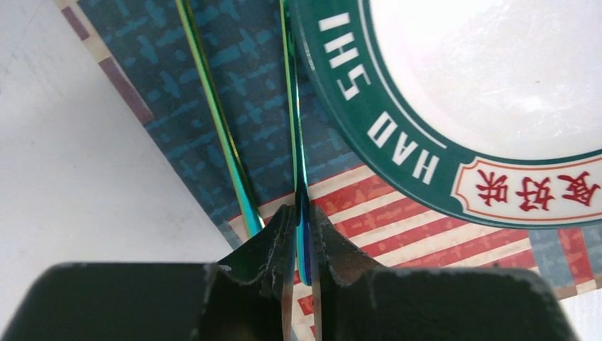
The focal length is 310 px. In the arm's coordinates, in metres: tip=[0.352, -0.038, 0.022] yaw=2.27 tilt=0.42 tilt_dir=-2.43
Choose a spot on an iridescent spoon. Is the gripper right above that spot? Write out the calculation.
Iridescent spoon: at (253, 222)
Spot straight below the gripper: (301, 211)
Offset right in the picture ≈ -0.023 m
Offset up in the picture ≈ -0.004 m
Picture right, in the arm's axes = (cos(yaw), sin(yaw)) = (cos(2.27), sin(2.27)) = (-0.644, 0.765)
Picture up, in the arm's axes = (-sin(yaw), cos(yaw)) = (-0.765, -0.644)
Move = offset right · picture right + offset up · picture up = -0.023 · (-0.644, 0.765) + (-0.004) · (-0.765, -0.644) = (0.018, -0.015) m
Target = tip + move = (0.352, -0.038) + (0.018, -0.015) = (0.370, -0.053) m
Distance to move = √(0.018² + (-0.015)²) = 0.023 m
Lined up (within 0.02 m)? 0.023 ≥ 0.02, so no
